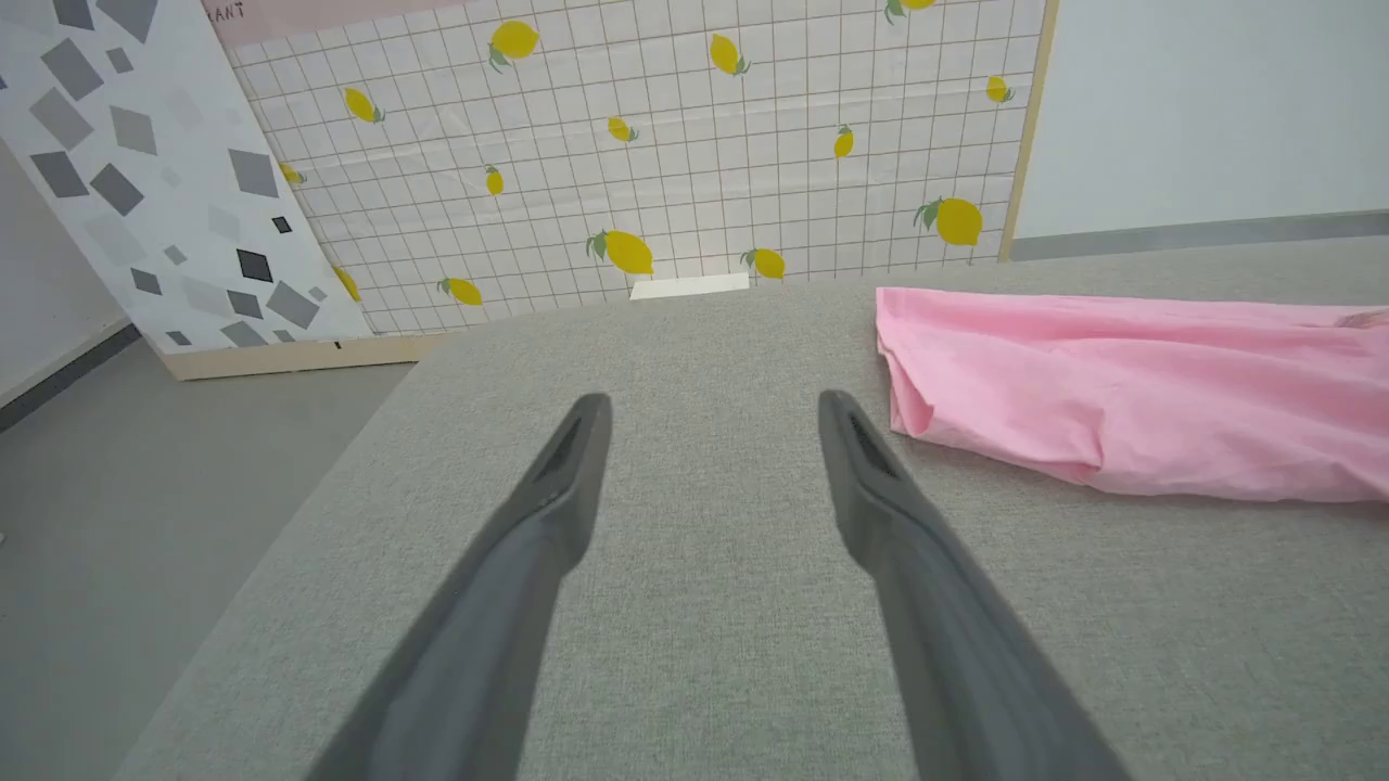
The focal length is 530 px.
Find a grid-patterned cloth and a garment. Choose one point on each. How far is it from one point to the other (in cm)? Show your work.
Grid-patterned cloth: pixel (725, 182), depth ≈ 89.2 cm
Garment: pixel (1131, 394), depth ≈ 24.2 cm
Difference in the image plane ≈ 35.9 cm
Depth difference = 89.2 − 24.2 = 65.0 cm
Distance = √(difference in the image plane² + depth difference²) = √(35.9² + 65.0²) = 74.3 cm
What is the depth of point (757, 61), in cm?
78.6
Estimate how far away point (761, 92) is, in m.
0.812
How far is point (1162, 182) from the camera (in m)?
1.032
